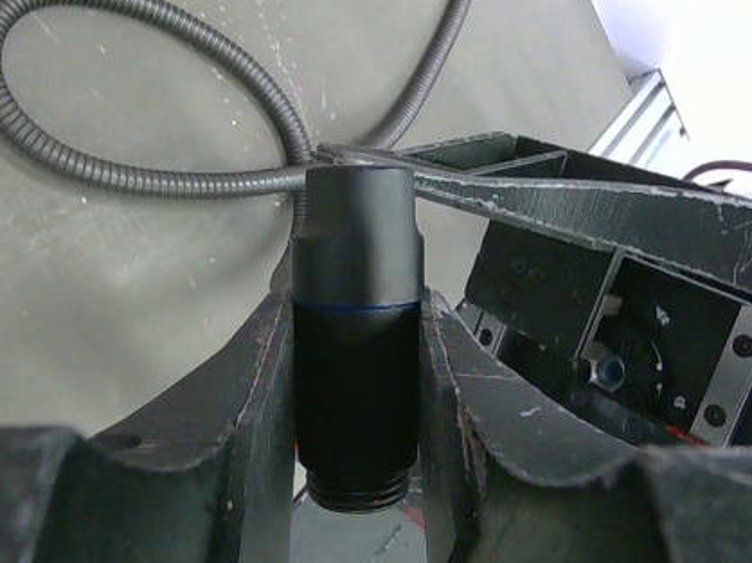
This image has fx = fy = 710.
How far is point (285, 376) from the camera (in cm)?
11.6
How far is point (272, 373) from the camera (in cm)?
10.2
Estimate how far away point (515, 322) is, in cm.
22.7
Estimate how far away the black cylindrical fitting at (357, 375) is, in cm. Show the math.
Actual span ≈ 6.2 cm
Edges: (357, 168), (357, 511)
Apparent span = 511 - 168 = 343 px
Depth = focal length * actual span / apparent span = 710 * 6.2 / 343 = 12.8 cm
